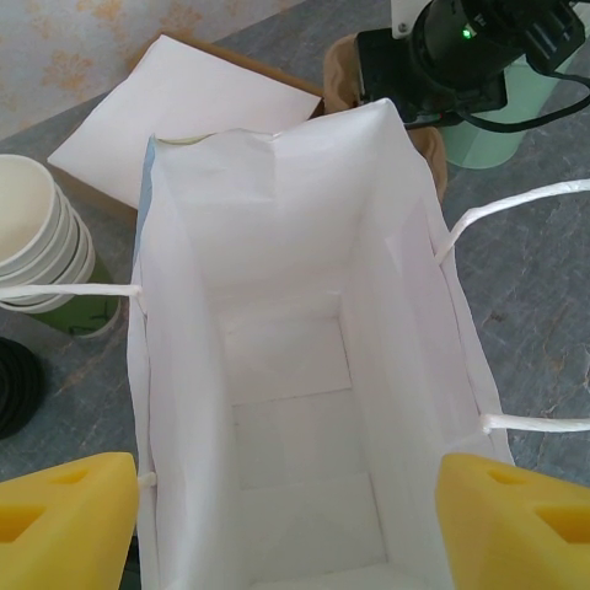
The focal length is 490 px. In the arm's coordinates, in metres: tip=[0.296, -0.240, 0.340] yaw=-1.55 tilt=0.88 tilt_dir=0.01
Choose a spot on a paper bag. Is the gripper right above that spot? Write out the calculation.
Paper bag: pixel (262, 209)
Spot straight below the gripper: (285, 505)
Gap right in the picture ≈ -0.011 m
Gap up in the picture ≈ 0.141 m
Picture right, in the arm's axes = (cos(yaw), sin(yaw)) = (cos(-1.55), sin(-1.55)) = (0.021, -1.000)
Picture up, in the arm's axes = (-sin(yaw), cos(yaw)) = (1.000, 0.021)
Move = gap right × picture right + gap up × picture up = -0.011 × (0.021, -1.000) + 0.141 × (1.000, 0.021) = (0.141, 0.014) m
New position = tip + move = (0.296, -0.240) + (0.141, 0.014) = (0.437, -0.226) m
Length of the move = √(0.141² + 0.014²) = 0.142 m
Lined up (within 0.02 m)? 0.142 ≥ 0.02, so no
